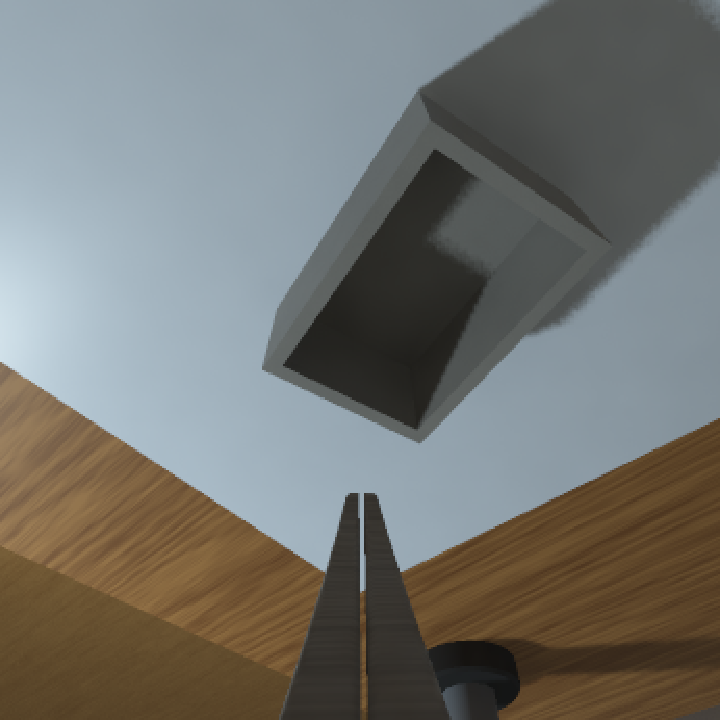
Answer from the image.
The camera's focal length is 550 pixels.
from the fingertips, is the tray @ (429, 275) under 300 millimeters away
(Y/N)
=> Y
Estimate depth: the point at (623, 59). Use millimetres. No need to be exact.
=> Roughly 214 millimeters
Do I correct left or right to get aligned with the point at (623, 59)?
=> Right
